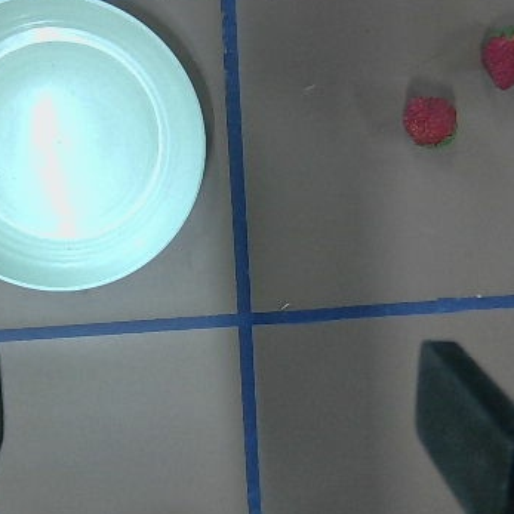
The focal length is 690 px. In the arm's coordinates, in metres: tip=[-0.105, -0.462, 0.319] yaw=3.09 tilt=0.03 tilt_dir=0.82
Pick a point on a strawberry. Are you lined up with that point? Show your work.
Strawberry: pixel (510, 51)
Going straight down, the gripper lands at: (194, 144)
Offset right in the picture ≈ 0.192 m
Offset up in the picture ≈ 0.057 m
Picture right, in the arm's axes = (cos(yaw), sin(yaw)) = (cos(3.09), sin(3.09)) = (-0.999, 0.052)
Picture up, in the arm's axes = (-sin(yaw), cos(yaw)) = (-0.052, -0.999)
Move = offset right × picture right + offset up × picture up = 0.192 × (-0.999, 0.052) + 0.057 × (-0.052, -0.999) = (-0.195, -0.047) m
Goal = tip + move = (-0.105, -0.462) + (-0.195, -0.047) = (-0.300, -0.509) m
Length of the move = √((-0.195)² + (-0.047)²) = 0.201 m
Lined up (within 0.02 m)? 0.201 ≥ 0.02, so no
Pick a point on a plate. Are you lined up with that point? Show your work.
Plate: pixel (55, 138)
Going straight down, the gripper lands at: (194, 144)
Offset right in the picture ≈ -0.093 m
Offset up in the picture ≈ 0.004 m
Picture right, in the arm's axes = (cos(yaw), sin(yaw)) = (cos(3.09), sin(3.09)) = (-0.999, 0.052)
Picture up, in the arm's axes = (-sin(yaw), cos(yaw)) = (-0.052, -0.999)
Move = offset right × picture right + offset up × picture up = -0.093 × (-0.999, 0.052) + 0.004 × (-0.052, -0.999) = (0.093, -0.009) m
Goal = tip + move = (-0.105, -0.462) + (0.093, -0.009) = (-0.012, -0.471) m
Length of the move = √(0.093² + (-0.009)²) = 0.093 m
Lined up (within 0.02 m)? 0.093 ≥ 0.02, so no
